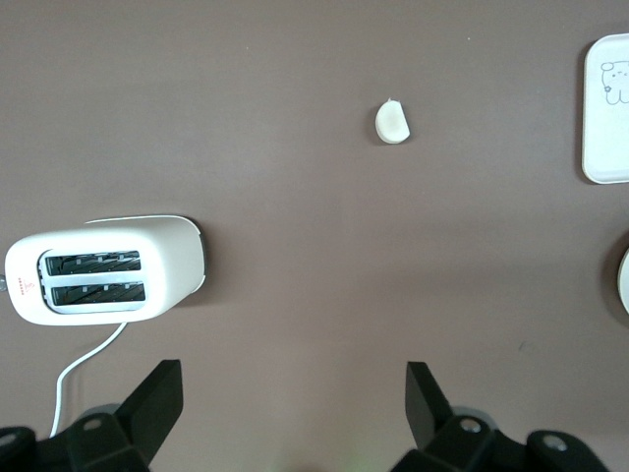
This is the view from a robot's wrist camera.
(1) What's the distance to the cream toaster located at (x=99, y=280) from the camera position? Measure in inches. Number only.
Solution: 20.3
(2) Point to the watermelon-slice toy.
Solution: Not found.
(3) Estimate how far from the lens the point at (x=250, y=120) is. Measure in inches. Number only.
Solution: 24.3
